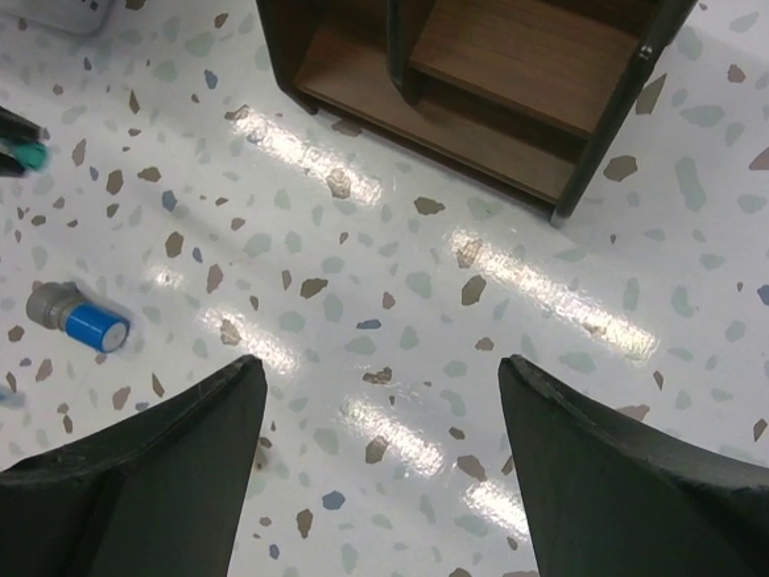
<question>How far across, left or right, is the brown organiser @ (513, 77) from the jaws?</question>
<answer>2.4 inches to the right to line up with the brown organiser @ (513, 77).</answer>
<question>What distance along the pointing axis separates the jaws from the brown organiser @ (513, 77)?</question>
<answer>About 5.8 inches.</answer>
